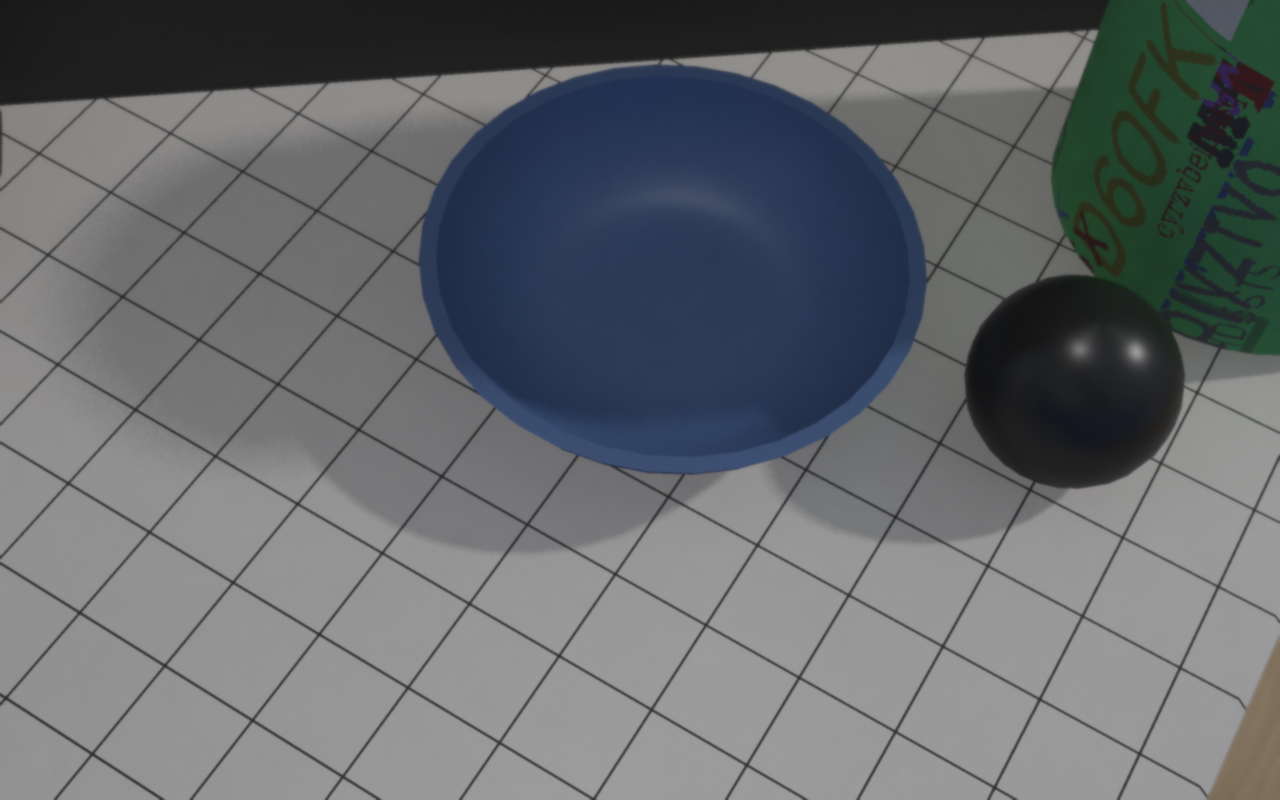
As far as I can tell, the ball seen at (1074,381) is 281 millimetres from the camera.
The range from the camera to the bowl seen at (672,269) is 325 millimetres.
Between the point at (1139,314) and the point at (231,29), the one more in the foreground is the point at (1139,314).
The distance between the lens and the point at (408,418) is 310 millimetres.
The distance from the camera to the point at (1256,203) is 287 millimetres.
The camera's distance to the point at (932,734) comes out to 283 millimetres.
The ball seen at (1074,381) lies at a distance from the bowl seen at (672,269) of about 80 millimetres.
